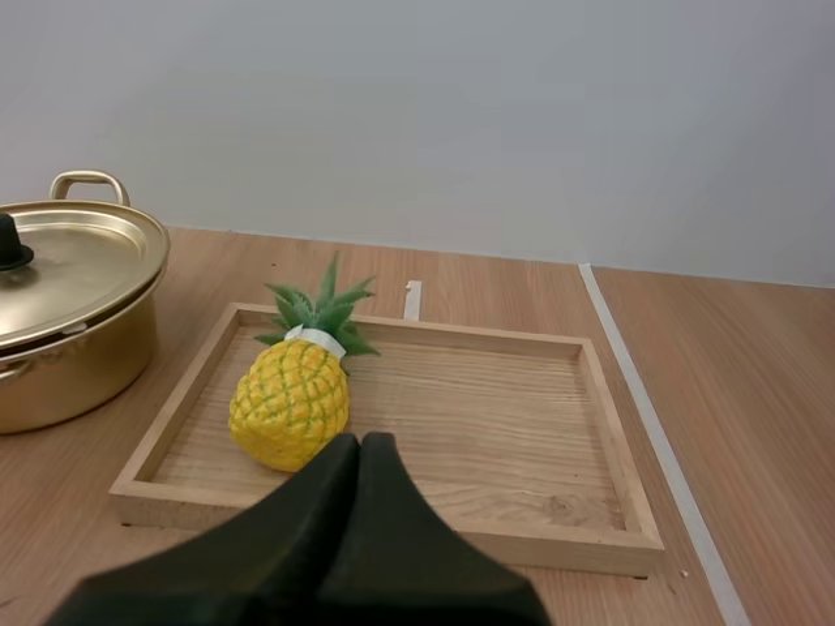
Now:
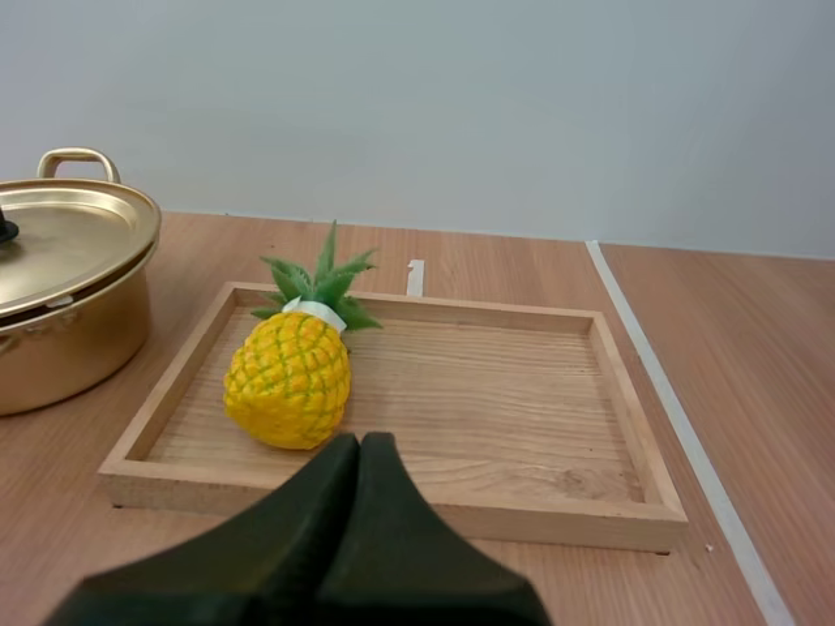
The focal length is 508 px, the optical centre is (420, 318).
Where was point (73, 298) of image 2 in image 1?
[87, 324]
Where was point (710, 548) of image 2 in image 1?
[685, 574]
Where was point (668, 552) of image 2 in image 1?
[646, 576]
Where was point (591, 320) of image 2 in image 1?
[580, 346]
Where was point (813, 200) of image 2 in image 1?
[798, 230]
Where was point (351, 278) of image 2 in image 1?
[351, 308]
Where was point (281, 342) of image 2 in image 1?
[284, 371]
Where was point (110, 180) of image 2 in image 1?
[120, 203]
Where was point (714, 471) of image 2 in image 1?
[692, 498]
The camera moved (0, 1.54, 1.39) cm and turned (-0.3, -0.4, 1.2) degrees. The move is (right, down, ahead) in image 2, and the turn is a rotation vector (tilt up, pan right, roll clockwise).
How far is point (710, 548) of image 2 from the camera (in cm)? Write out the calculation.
Match in image 1: (685, 574)
Lens distortion: small
Without the rotation = (685, 574) rotated by (0.3, 0.4, -1.2) degrees = (694, 566)
Parallax in y = 566 − 548 = 18 px
Pixels from centre = 566 − 318 = 248 px
Depth = (focal length × move down − pixels from centre × move ahead) ÷ parallax = (508 × 1.54 − 248 × 1.39) ÷ 18 = (782.32 − 344.72) ÷ 18 = 437.6 ÷ 18 = 24.3 cm
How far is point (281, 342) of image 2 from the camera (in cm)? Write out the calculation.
Match in image 1: (284, 371)
Lens distortion: small
Without the rotation = (284, 371) rotated by (0.3, 0.4, -1.2) degrees = (289, 371)
Parallax in y = 371 − 342 = 29 px
Pixels from centre = 371 − 318 = 53 px
Depth = (focal length × move down − pixels from centre × move ahead) ÷ parallax = (508 × 1.54 − 53 × 1.39) ÷ 29 = (782.32 − 73.67) ÷ 29 = 708.65 ÷ 29 = 24.4 cm
